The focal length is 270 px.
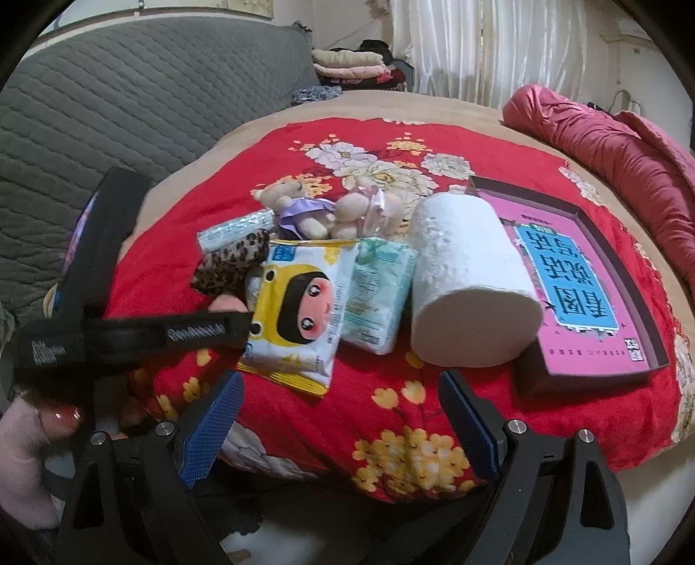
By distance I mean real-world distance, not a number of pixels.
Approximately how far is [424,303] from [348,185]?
0.915ft

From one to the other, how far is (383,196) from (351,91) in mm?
1681

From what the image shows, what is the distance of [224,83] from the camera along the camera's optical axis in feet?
2.176

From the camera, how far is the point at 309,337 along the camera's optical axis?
0.586 feet

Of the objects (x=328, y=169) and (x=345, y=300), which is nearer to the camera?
(x=345, y=300)

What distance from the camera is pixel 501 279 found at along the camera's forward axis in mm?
133

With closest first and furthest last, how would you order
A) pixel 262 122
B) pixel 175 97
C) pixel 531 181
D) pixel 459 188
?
pixel 459 188, pixel 531 181, pixel 175 97, pixel 262 122

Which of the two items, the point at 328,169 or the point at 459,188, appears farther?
the point at 328,169

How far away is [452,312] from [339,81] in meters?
1.994

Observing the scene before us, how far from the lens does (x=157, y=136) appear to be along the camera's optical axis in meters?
0.483

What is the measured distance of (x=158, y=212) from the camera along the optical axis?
380 mm

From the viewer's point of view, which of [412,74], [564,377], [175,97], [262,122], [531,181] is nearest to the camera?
[564,377]

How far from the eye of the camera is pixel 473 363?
0.584 feet

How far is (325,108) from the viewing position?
879 millimetres

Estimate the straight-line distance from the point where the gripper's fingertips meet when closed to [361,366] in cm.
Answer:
6.0

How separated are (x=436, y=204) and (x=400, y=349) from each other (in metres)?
0.122

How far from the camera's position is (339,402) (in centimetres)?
17.4

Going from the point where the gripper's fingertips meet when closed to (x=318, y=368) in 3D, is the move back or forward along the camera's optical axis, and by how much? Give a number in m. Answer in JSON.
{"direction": "forward", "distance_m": 0.045}

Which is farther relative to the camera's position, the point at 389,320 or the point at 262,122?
the point at 262,122

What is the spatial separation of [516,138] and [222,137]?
1034 millimetres

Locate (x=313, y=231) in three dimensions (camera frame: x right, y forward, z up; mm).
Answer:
(-26, 228, 58)

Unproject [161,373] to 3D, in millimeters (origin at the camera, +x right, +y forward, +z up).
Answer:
(-160, 191, -66)

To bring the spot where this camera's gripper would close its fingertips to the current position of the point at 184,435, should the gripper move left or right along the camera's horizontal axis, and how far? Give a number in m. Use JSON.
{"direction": "left", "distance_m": 0.050}

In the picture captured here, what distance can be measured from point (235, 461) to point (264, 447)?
0.045 meters

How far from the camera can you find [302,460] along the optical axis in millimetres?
174

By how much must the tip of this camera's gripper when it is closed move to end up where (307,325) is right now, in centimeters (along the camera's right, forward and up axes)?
(-2.5, 5.1, 1.8)

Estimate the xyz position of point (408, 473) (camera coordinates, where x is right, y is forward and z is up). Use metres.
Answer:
(0.046, 0.154, -0.123)
